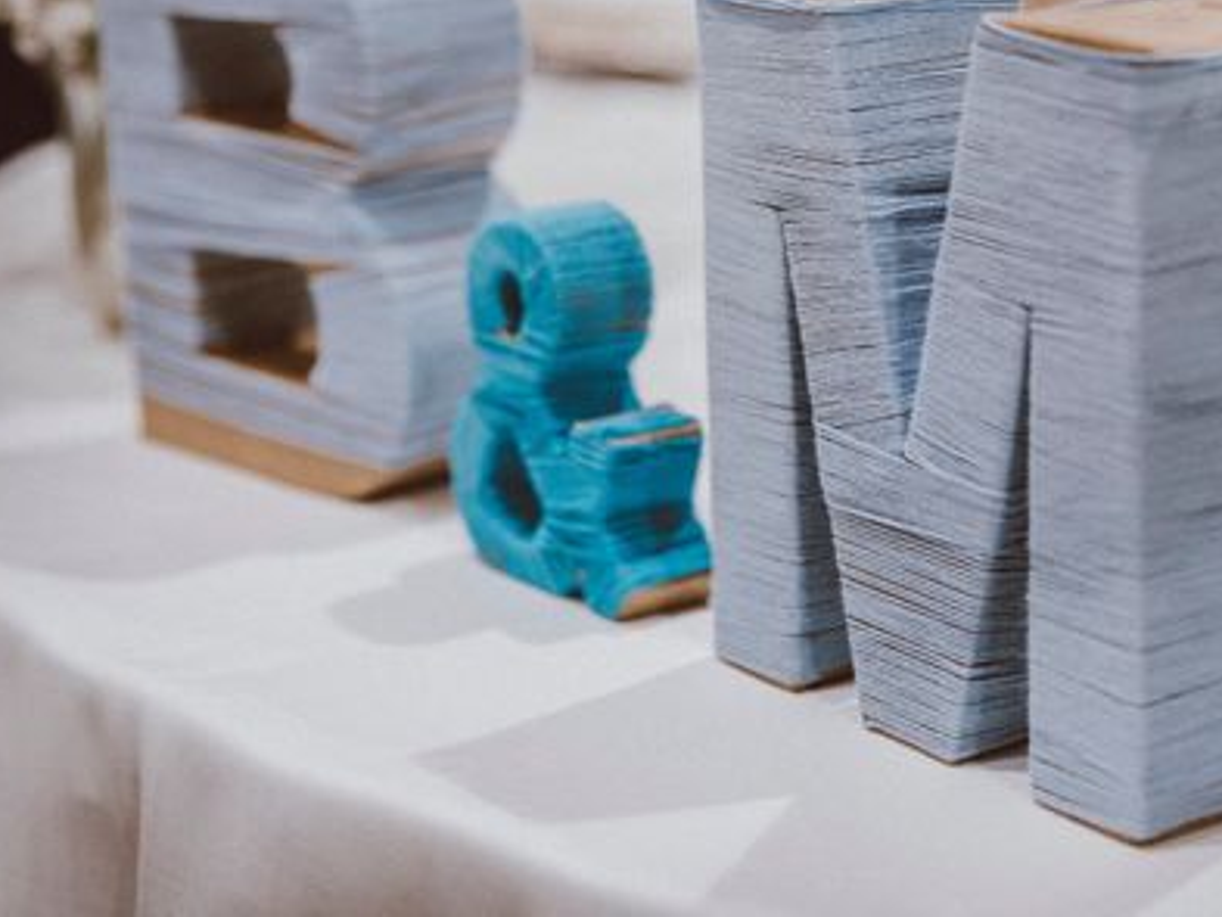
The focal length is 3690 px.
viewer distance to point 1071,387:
979 mm
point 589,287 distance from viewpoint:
1140 mm
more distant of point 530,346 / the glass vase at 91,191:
the glass vase at 91,191
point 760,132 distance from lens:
1059 mm
